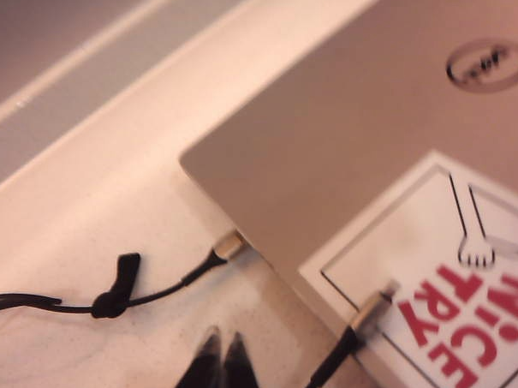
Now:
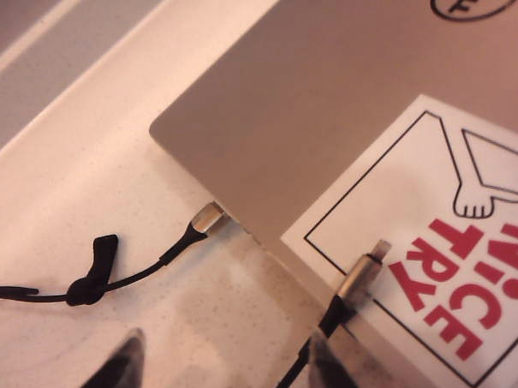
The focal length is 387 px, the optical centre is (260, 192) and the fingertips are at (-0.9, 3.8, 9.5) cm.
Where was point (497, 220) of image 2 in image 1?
[497, 270]
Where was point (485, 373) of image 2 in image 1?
out of view
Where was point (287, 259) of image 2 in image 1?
[304, 290]
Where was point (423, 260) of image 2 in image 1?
[428, 301]
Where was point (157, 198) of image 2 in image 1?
[180, 222]
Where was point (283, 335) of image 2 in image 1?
[294, 360]
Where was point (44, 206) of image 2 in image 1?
[70, 221]
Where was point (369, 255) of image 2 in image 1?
[381, 294]
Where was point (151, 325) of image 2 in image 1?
[168, 341]
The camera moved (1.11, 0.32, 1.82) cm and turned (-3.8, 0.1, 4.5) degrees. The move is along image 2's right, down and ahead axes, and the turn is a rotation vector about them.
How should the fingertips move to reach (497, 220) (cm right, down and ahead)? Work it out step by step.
Match in image 1: (497, 270)
Lens distortion: small
Without the rotation = (497, 270) rotated by (3.8, -0.1, -4.5) degrees = (498, 225)
Shift in y = 225 - 220 = 5 px, too small to triangulate
Depth by eye ≈ 13.5 cm
Right of the camera = (x - centre x) * depth / focal length = (497 - 260) * 13.5 / 387 = 8.3 cm
Down from the camera = (y - centre y) * depth / focal length = (220 - 192) * 13.5 / 387 = 1.0 cm
From the fingertips = (right, down, depth) - fingertips = (8.3, 1.0, 13.5) - (-0.9, 3.8, 9.5) = (9.2, -2.8, 4.0) cm
Would closing now pinch that exact spot? no
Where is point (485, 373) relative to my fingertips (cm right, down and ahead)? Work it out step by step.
Match in image 1: out of view, so can't triangulate
Depth by eye ≈ 11.5 cm
Right of the camera = (x - centre x) * depth / focal length = (485 - 260) * 11.5 / 387 = 6.7 cm
Down from the camera = (y - centre y) * depth / focal length = (373 - 192) * 11.5 / 387 = 5.4 cm
From the fingertips = (right, down, depth) - fingertips = (6.7, 5.4, 11.5) - (-0.9, 3.8, 9.5) = (7.6, 1.6, 2.0) cm
Would closing now pinch that exact spot? no
